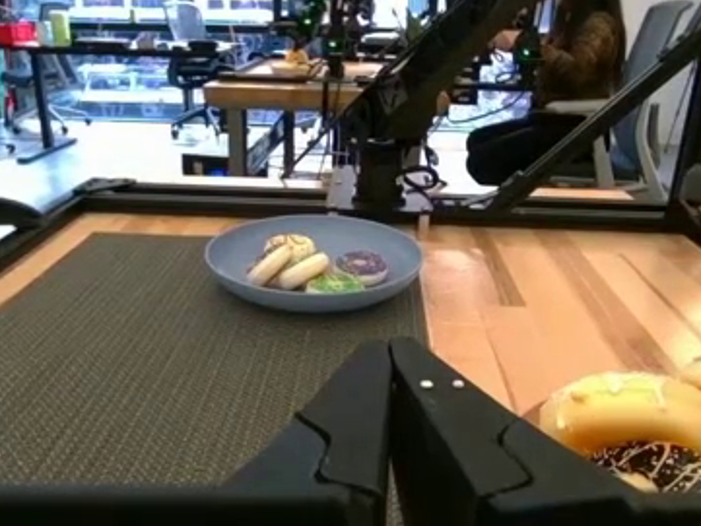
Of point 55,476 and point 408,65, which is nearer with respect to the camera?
point 55,476

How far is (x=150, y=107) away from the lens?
4.517 meters

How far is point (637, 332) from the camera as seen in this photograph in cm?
52.5

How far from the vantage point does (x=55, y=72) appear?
175.27 inches

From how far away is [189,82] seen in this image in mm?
4036

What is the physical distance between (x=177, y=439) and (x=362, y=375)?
1.011 ft

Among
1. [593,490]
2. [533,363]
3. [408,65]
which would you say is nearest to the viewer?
[593,490]

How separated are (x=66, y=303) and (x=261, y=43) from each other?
403.5cm

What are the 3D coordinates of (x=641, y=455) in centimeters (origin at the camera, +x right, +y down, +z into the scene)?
(13.2, 8.7, 28.8)

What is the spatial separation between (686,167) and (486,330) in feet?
1.316

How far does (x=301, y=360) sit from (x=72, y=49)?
171.24 inches

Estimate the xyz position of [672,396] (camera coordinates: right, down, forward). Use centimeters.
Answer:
(14.9, 6.2, 29.4)

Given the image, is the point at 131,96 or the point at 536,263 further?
the point at 131,96

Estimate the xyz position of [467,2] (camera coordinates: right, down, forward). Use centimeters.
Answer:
(10.6, -23.7, 57.5)

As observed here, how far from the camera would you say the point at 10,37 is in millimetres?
4137

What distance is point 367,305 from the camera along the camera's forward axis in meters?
0.533

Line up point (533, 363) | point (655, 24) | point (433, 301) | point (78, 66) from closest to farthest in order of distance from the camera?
point (533, 363) < point (433, 301) < point (655, 24) < point (78, 66)

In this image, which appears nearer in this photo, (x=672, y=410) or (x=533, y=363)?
(x=672, y=410)

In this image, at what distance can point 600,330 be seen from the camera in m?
0.526

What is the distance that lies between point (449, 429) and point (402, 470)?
22mm

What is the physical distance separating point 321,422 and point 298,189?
78.9 centimetres

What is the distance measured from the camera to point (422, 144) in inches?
29.00

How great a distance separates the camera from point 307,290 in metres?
0.535
